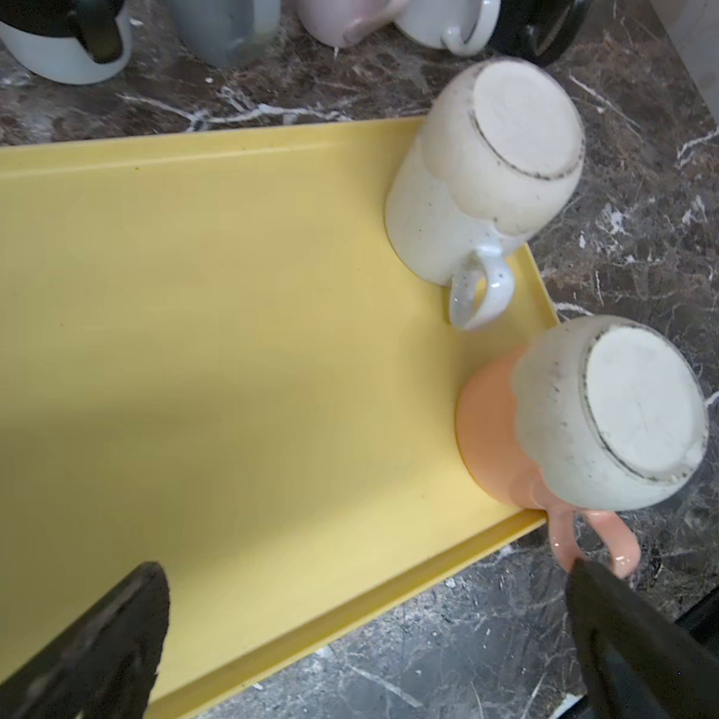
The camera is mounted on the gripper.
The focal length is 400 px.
In pixel coordinates with the origin at the top-left and y increasing downward, which has the larger y value: the pink mug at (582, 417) or the handle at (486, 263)? -> the pink mug
If the picture were flipped upside down, would the handle be above the pink mug? -> no
Swinging the camera to the left, is the handle lost from view earlier or later than the middle of the current shot? -> earlier
Suppose the image is cut down the middle and the two halves trade places. Would the handle then sit in the right-hand half? -> no
